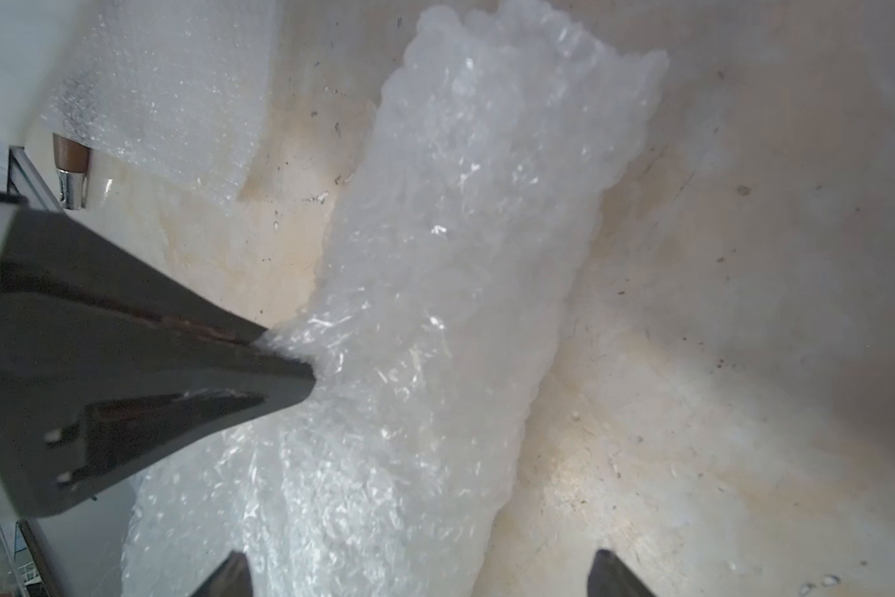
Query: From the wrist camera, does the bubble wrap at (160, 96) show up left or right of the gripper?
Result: In the photo, the bubble wrap at (160, 96) is found to the left of the gripper.
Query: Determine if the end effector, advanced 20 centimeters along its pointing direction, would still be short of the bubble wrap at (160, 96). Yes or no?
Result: yes
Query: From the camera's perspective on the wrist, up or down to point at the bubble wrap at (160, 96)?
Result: In this camera frame, the fingers aim at the bubble wrap at (160, 96) once they move up.
